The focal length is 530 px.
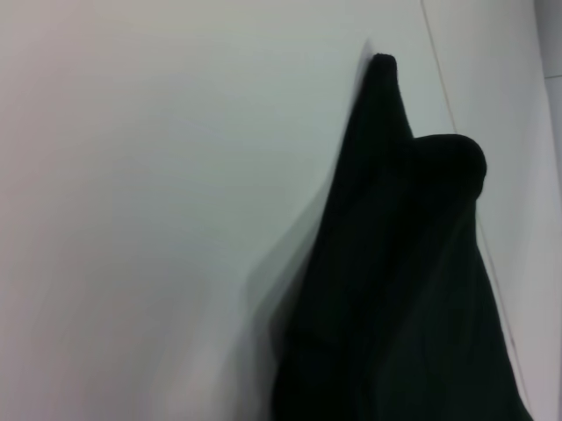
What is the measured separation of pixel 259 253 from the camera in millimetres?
181

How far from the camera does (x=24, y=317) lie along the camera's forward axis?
0.109 m

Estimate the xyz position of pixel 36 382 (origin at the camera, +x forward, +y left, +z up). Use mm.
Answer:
(110, 49, -35)

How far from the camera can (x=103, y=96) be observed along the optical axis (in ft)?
0.418

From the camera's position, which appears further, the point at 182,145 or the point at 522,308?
the point at 522,308

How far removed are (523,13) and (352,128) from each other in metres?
0.633

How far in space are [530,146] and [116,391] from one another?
74.5 cm

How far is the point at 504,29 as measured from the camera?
605mm

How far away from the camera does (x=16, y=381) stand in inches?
4.20

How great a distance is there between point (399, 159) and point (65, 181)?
7.14 inches

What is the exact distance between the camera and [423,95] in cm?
34.4

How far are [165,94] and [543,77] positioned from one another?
0.932 meters

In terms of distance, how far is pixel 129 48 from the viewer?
0.443 ft

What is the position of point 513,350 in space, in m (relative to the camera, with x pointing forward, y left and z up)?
(0.577, -0.254, -0.147)

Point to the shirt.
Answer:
(394, 289)

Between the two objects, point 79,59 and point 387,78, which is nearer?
point 79,59

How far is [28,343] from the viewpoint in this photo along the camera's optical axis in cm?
10.9

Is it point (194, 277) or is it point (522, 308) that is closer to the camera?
point (194, 277)
